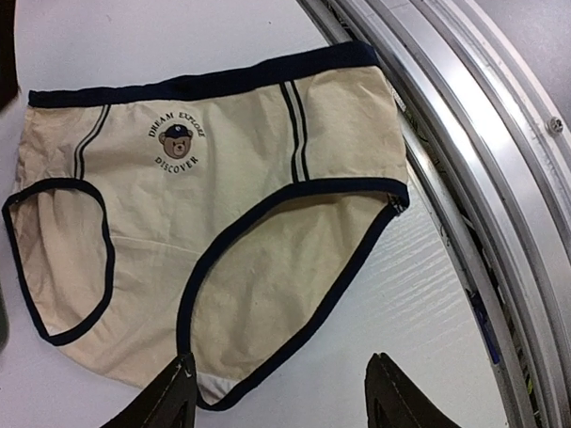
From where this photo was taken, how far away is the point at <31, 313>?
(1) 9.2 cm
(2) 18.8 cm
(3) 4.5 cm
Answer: (2) 18.8 cm
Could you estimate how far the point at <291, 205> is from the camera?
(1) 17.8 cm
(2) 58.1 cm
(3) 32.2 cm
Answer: (1) 17.8 cm
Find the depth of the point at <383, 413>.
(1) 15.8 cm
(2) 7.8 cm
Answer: (2) 7.8 cm
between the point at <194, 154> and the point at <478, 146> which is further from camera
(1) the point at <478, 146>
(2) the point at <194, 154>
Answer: (2) the point at <194, 154>
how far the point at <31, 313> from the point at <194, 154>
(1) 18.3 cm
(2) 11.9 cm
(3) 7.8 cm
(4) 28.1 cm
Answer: (1) 18.3 cm
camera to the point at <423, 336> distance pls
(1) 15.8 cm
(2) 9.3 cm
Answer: (1) 15.8 cm
